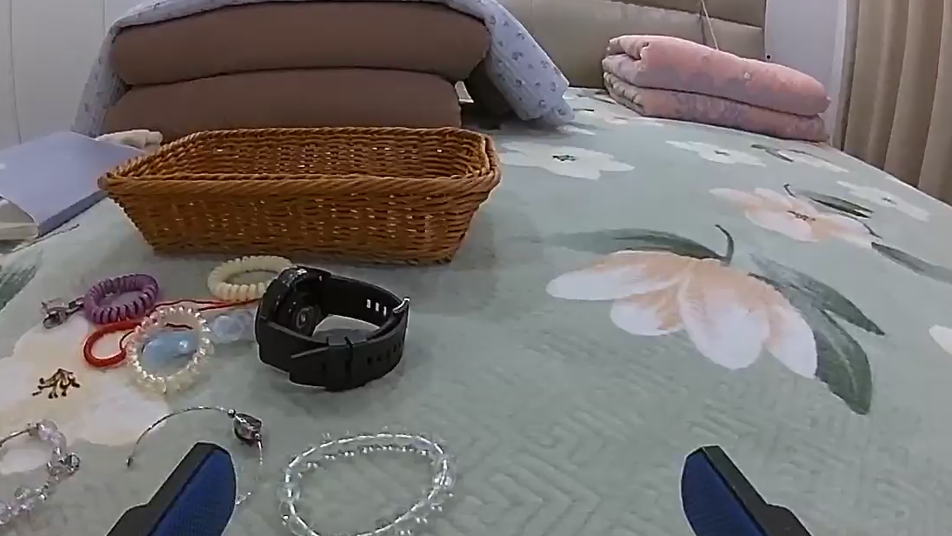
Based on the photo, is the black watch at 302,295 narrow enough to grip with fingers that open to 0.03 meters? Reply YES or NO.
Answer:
NO
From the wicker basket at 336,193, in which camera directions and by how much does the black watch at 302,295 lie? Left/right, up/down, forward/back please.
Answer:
0.003 meters left; 0.060 meters down; 0.056 meters back
